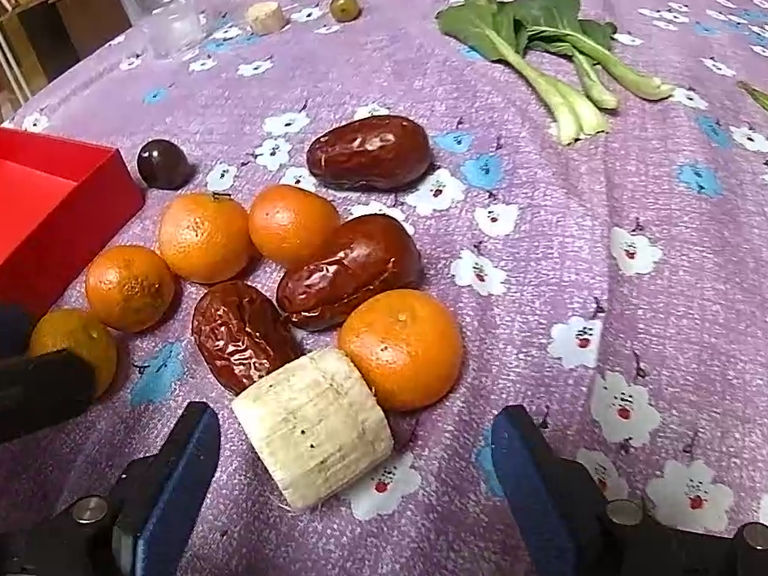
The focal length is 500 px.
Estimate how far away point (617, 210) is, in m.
0.176
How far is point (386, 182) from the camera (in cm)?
19.6
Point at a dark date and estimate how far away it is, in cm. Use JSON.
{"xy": [240, 333], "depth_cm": 14.0}
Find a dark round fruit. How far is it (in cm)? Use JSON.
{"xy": [164, 167], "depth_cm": 22.7}
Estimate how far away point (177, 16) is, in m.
0.362
